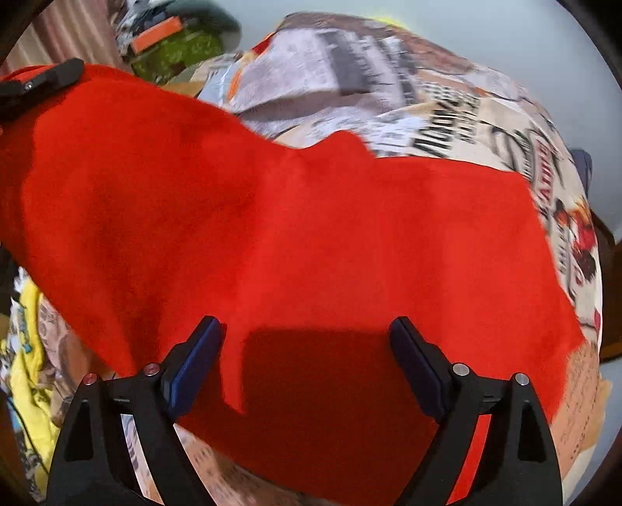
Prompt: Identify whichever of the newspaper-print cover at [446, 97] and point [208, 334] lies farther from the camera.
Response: newspaper-print cover at [446, 97]

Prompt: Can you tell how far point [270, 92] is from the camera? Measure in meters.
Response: 0.309

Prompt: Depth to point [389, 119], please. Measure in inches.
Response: 11.4

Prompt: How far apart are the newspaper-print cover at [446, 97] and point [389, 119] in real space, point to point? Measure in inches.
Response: 5.0

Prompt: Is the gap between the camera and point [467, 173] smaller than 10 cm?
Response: No

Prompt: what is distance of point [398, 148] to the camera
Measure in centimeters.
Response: 21.5

